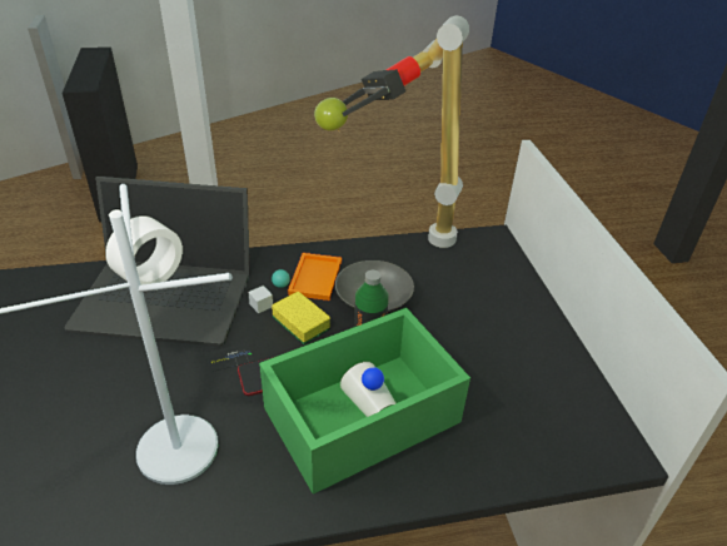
**Question:** quick check: the ball at (372,378) or the sponge at (300,317) closer to cam?
**Answer:** The ball.

**Question:** Could you tell me how far apart the bowl at (389,279) and the tray at (315,276) really are (centimetres)?
**Answer:** 17 cm.

**Question:** Say the depth of the point at (487,238). Answer in centimetres.
**Answer:** 158 cm.

**Question:** From the camera, how far is the tray at (315,276) (centimetres)?
**Answer:** 144 cm.

**Question:** What distance is the bowl at (389,279) from the camera at (centimetres)?
**Answer:** 142 cm.

